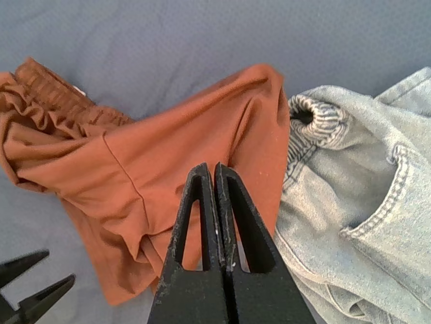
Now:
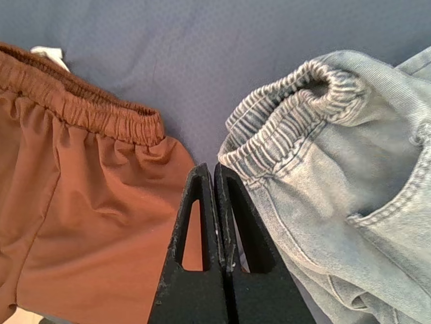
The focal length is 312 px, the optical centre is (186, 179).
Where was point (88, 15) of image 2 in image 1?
[107, 61]
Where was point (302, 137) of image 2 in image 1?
[295, 160]
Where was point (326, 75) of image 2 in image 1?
[310, 107]
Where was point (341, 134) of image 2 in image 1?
[330, 157]
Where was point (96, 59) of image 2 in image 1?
[114, 98]
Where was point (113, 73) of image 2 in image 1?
[128, 109]
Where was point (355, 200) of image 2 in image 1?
[346, 215]
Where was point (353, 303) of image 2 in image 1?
[351, 310]
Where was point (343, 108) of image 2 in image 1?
[328, 134]
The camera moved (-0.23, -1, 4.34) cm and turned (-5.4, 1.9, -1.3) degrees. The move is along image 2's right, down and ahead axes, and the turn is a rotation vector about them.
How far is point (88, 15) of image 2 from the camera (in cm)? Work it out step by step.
In image 1: (107, 61)
Lens distortion: small
Without the rotation = (107, 61) rotated by (5.4, -1.9, 1.3) degrees = (95, 23)
Parallax in y = 23 - 15 = 8 px, too small to triangulate
Depth ≈ 41.1 cm
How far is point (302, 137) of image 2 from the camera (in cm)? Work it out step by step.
In image 1: (295, 160)
Lens distortion: small
Without the rotation = (295, 160) rotated by (5.4, -1.9, 1.3) degrees = (285, 133)
Parallax in x = 285 - 302 = -17 px
Pixels from centre = 285 - 186 = 99 px
Depth = (focal length × move right - pixels from centre × move ahead) / parallax = (312 × (-0.23) - 99 × 4.34) / (-17) = (-71.76 - 429.66) / (-17) = -501.42 / (-17) = 29.5 cm
